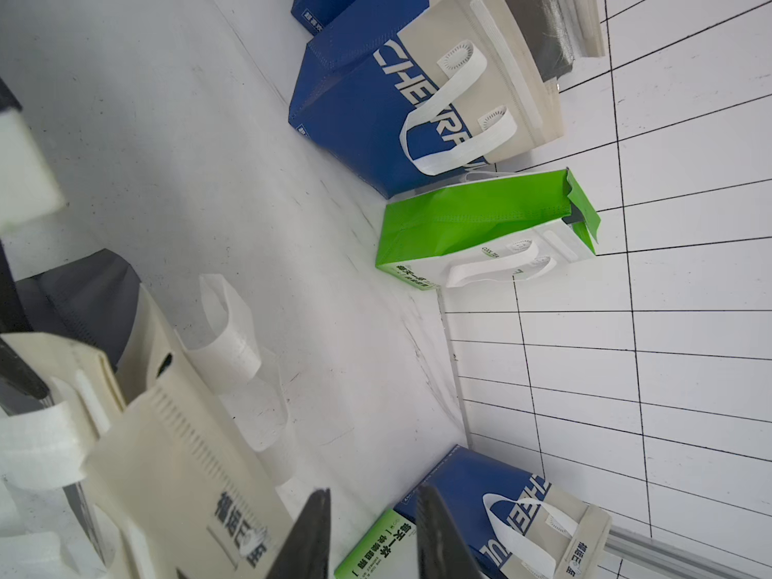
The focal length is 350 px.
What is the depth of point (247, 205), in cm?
40.4
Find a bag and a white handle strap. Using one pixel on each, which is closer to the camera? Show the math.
Bag: pixel (423, 97), depth: about 36.0 cm
White handle strap: pixel (537, 560), depth: about 44.9 cm
Comparison: 36.0 < 44.9
Closer to the camera: bag
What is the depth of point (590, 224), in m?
0.40
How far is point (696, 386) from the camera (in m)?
0.47
